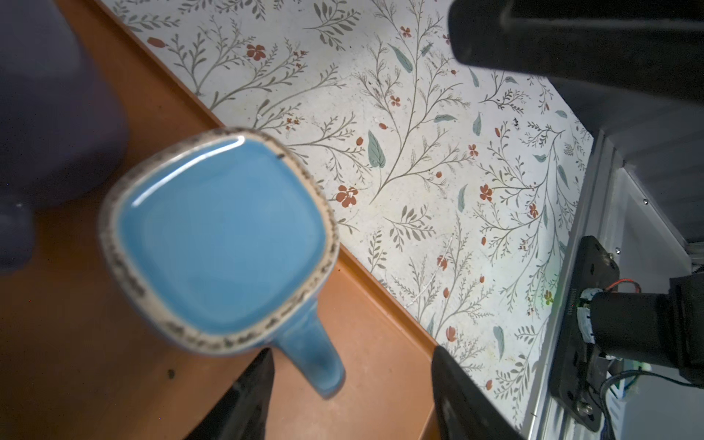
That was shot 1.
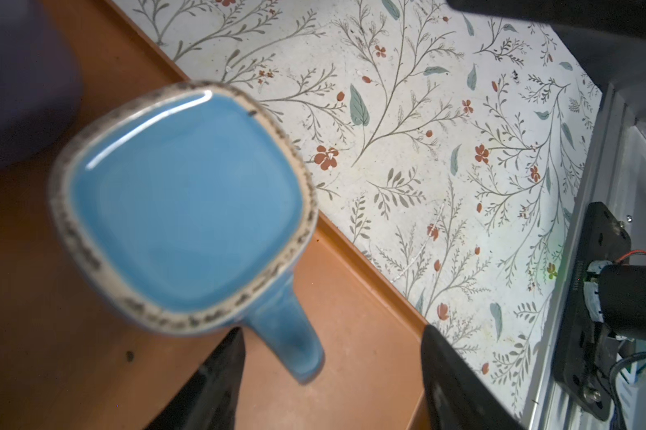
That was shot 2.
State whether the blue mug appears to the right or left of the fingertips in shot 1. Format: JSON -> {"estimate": "left"}
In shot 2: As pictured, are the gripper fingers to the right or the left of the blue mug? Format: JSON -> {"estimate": "right"}
